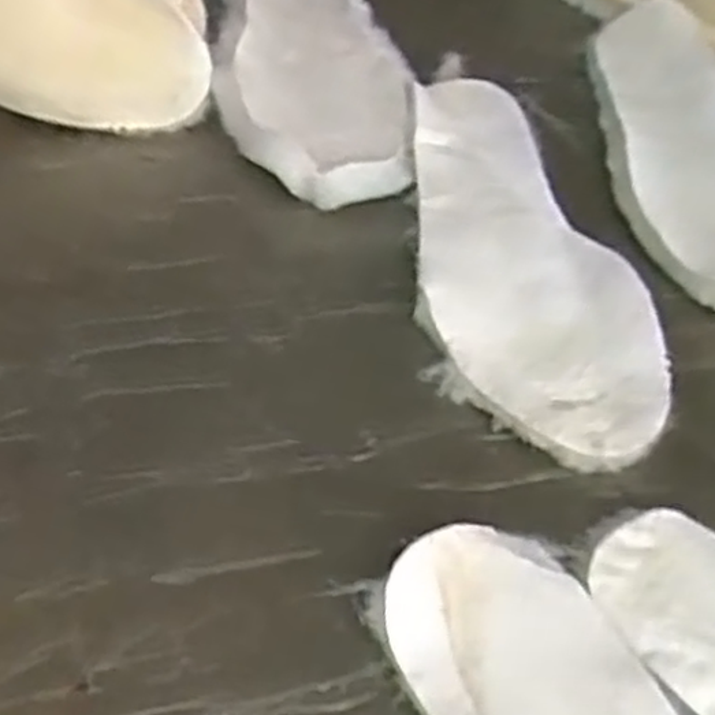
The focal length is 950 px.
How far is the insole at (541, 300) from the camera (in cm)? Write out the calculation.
Endpoints: (413, 84), (661, 435)
Actual size ≈ 20.3 cm
Size in the image = √((661 - 413)² + (435 - 84)²) = 430 px
Distance from the camera = focal length × actual size / size in the image = 950 × 20.3 / 430 = 44.8 cm
